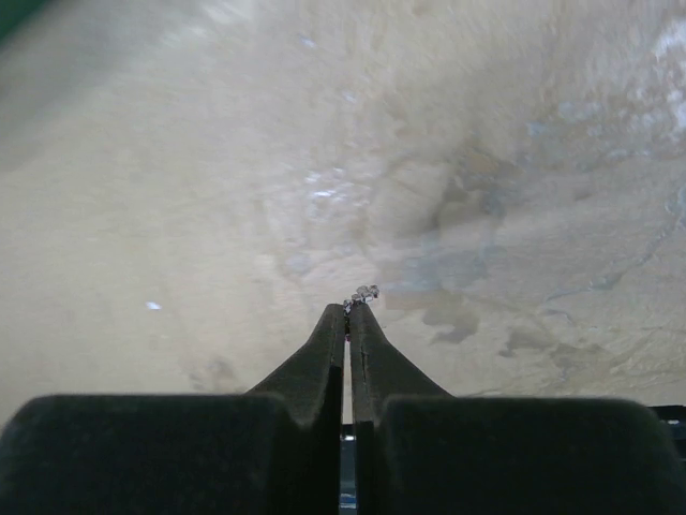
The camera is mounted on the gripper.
> So how far away from us is the spot at pixel (420, 280) in this picture, in cm?
17.7 centimetres.
> Let me check the distance from the spot at pixel (308, 184) to the spot at pixel (407, 293). Report lengths in cm.
5.8 centimetres.
> what depth is the spot at pixel (477, 187) at
Report lengths in cm.
14.9 centimetres.
> Length of the straight line joining the spot at pixel (477, 187) and the spot at pixel (191, 314), in cm?
14.2 centimetres.
> camera to the spot at pixel (586, 336) distance pls
Report lengths in cm.
17.5 centimetres.
> how far away is the spot at pixel (256, 204) from the camera in this shot
Report lengths in cm.
17.2 centimetres.
> How far does the camera sit from the spot at pixel (407, 293), in cm?
18.1 centimetres.
